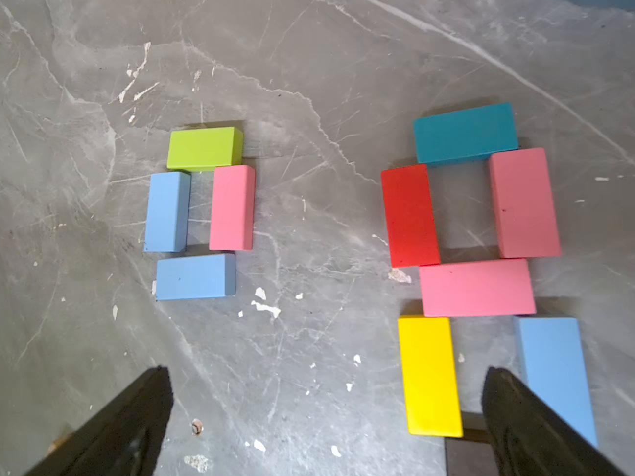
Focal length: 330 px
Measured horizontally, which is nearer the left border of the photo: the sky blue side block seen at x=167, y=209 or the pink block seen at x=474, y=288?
the sky blue side block
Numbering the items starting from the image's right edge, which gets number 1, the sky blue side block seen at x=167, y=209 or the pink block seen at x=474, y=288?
the pink block
